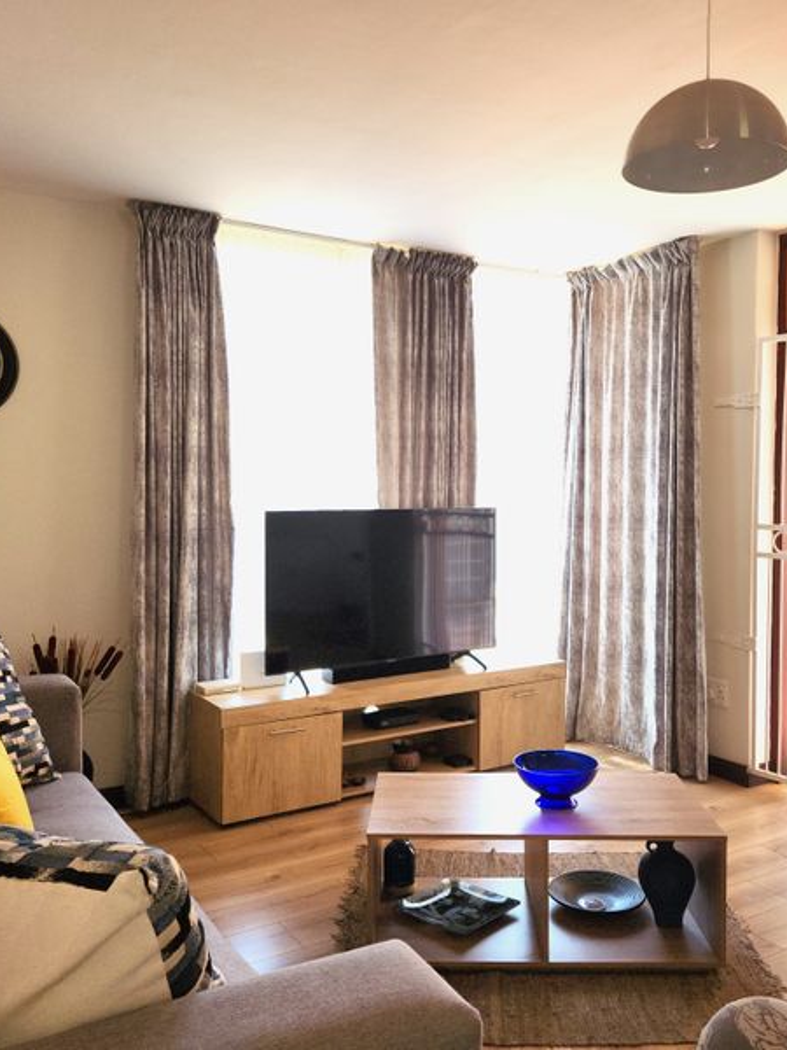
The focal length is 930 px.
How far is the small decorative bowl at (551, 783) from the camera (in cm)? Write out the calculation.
Endpoints: (514, 767), (599, 767)
Actual size ≈ 25.6 cm
Size in pixels = 599 − 514 = 85 px
Distance = focal length × actual size ÷ size in pixels = 930 × 25.6 ÷ 85 = 280.1 cm
